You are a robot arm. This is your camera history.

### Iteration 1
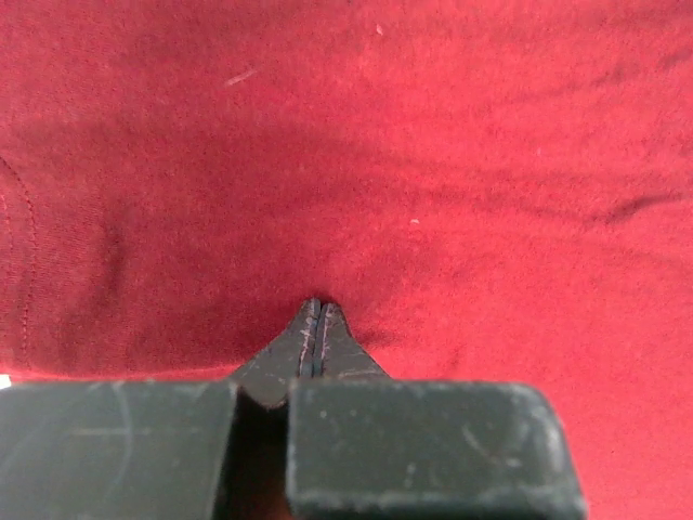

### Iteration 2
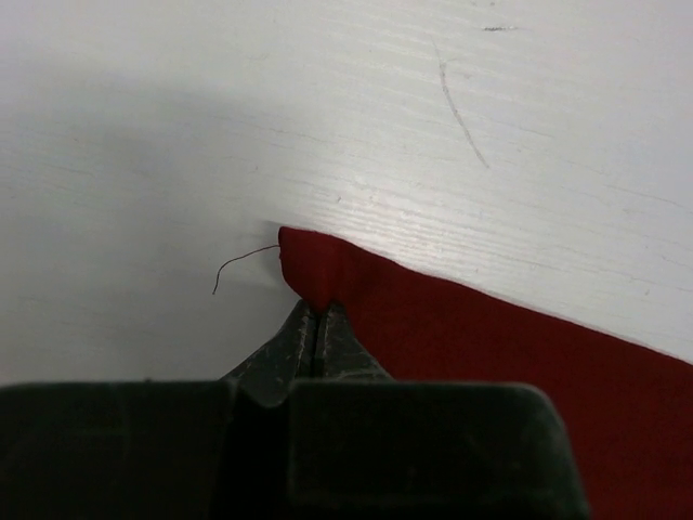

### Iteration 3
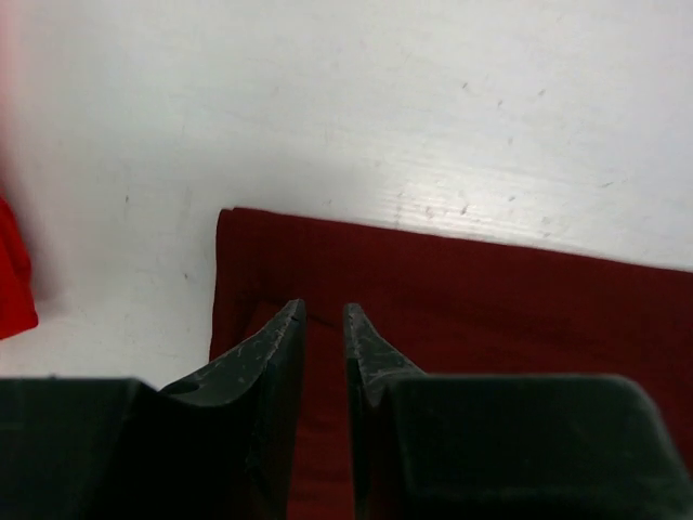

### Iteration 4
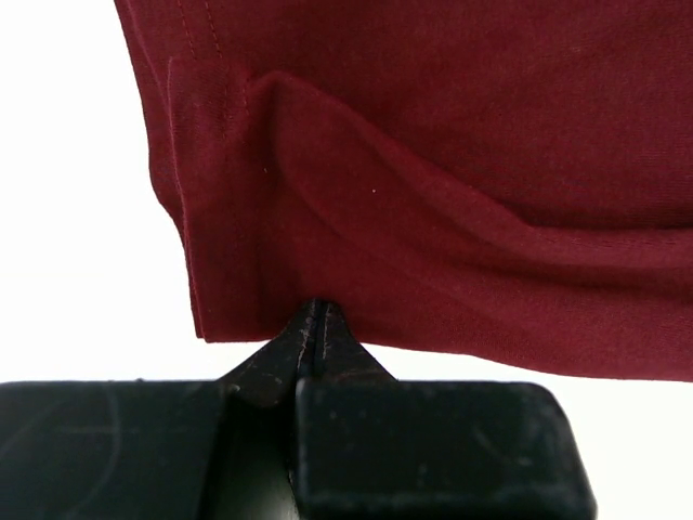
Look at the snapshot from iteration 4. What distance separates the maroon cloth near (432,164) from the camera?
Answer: roughly 4.7 inches
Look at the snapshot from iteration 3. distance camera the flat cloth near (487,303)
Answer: roughly 8.4 inches
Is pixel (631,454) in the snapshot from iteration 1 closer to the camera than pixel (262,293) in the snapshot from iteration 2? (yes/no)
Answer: no
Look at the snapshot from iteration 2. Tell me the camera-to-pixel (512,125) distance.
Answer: roughly 6.0 inches
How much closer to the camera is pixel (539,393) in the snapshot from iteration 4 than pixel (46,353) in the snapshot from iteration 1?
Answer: 4.5 inches
